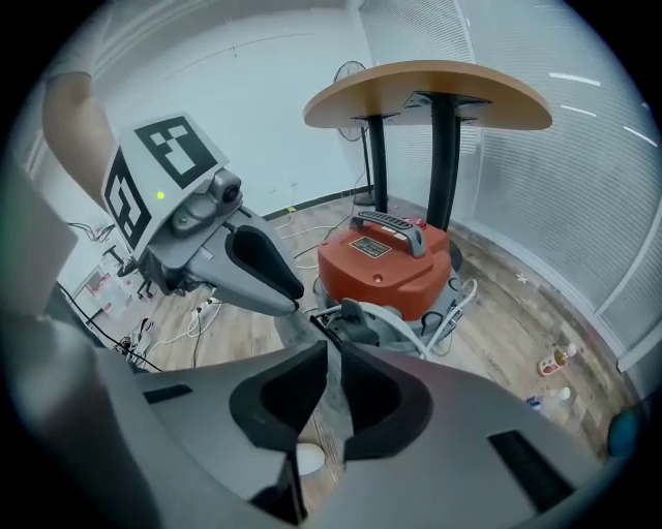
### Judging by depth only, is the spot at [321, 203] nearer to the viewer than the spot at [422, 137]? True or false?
false

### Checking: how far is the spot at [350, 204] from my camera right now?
1.726 meters

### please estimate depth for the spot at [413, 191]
1.406 meters

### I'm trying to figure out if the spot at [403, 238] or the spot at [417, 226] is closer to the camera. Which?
the spot at [417, 226]

